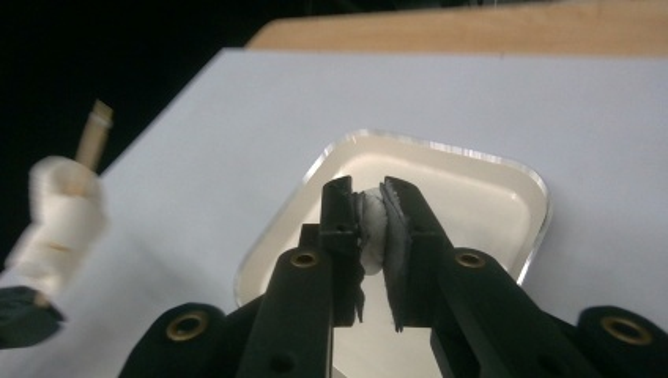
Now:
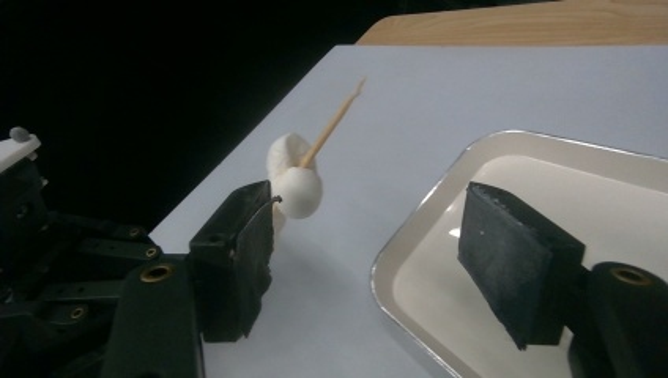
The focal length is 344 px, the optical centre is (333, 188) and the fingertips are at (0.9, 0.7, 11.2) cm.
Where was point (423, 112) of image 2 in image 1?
[297, 115]
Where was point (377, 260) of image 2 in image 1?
[242, 265]
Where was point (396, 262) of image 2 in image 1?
[263, 264]
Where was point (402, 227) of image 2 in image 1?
[267, 229]
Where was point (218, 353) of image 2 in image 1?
out of view
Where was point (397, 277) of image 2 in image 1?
[264, 280]
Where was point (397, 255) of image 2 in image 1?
[264, 258]
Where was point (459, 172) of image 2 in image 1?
[320, 171]
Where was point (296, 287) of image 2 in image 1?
[166, 303]
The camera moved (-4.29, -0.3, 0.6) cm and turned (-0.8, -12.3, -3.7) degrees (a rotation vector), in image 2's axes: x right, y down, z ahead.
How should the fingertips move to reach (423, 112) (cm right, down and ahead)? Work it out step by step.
Match in image 1: (297, 115)
Lens distortion: small
With the camera's turn undone = (297, 115) rotated by (0.8, 12.3, 3.7) degrees = (376, 110)
Disparity in x = 376 - 423 = -47 px
Pixels from centre = 376 - 333 = 43 px
Depth = (focal length * move right - pixels from centre * move ahead) / disparity = (344 * (-4.29) - 43 * 0.6) / (-47) = (-1475.76 - 25.8) / (-47) = -1501.56 / (-47) = 31.9 cm
Right of the camera = (x - centre x) * depth / focal length = (423 - 333) * 31.9 / 344 = 8.3 cm
Down from the camera = (y - centre y) * depth / focal length = (112 - 188) * 31.9 / 344 = -7.0 cm
From the fingertips = (right, down, depth) - fingertips = (8.3, -7.0, 31.9) - (0.9, 0.7, 11.2) = (7.4, -7.7, 20.7) cm
Would the fingertips close on that exact spot? no
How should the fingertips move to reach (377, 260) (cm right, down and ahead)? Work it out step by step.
Match in image 1: (242, 265)
Lens distortion: small
With the camera's turn undone = (242, 265) rotated by (0.8, 12.3, 3.7) degrees = (314, 254)
Disparity in x = 314 - 377 = -63 px
Pixels from centre = 314 - 333 = -19 px
Depth = (focal length * move right - pixels from centre * move ahead) / disparity = (344 * (-4.29) - (-19) * 0.6) / (-63) = (-1475.76 - (-11.4)) / (-63) = -1464.36 / (-63) = 23.2 cm
Right of the camera = (x - centre x) * depth / focal length = (377 - 333) * 23.2 / 344 = 3.0 cm
Down from the camera = (y - centre y) * depth / focal length = (260 - 188) * 23.2 / 344 = 4.9 cm
From the fingertips = (right, down, depth) - fingertips = (3.0, 4.9, 23.2) - (0.9, 0.7, 11.2) = (2.1, 4.2, 12.0) cm
Would the fingertips close on that exact spot? no
